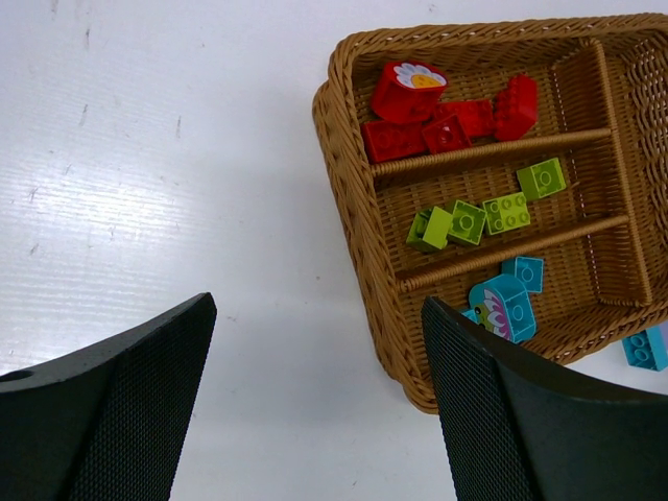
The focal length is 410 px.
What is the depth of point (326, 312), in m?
0.343
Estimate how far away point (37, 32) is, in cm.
28.2
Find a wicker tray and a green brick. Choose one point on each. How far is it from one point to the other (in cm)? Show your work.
Wicker tray: pixel (599, 68), depth ≈ 37.3 cm
Green brick: pixel (541, 180), depth ≈ 38.3 cm
Gap in the image plane ≈ 11.3 cm
Depth gap = 38.3 - 37.3 = 1.0 cm
Distance = sqrt(gap in the image plane^2 + depth gap^2) = sqrt(11.3^2 + 1.0^2) = 11.3 cm
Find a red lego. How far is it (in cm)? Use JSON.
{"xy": [409, 89], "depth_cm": 30.8}
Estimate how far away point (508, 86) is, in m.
0.373
